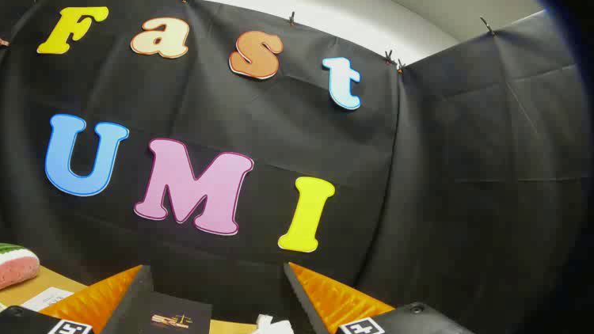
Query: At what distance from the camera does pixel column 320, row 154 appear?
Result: 934 mm
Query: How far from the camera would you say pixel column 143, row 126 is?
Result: 724 mm
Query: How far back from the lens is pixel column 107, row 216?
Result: 655 mm
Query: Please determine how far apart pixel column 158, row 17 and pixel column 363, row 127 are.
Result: 978 mm
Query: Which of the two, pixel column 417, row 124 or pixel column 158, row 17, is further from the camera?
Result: Pixel column 417, row 124
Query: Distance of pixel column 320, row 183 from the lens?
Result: 923 mm
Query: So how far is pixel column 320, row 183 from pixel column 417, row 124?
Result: 537 mm
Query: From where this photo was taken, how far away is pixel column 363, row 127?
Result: 1025 mm
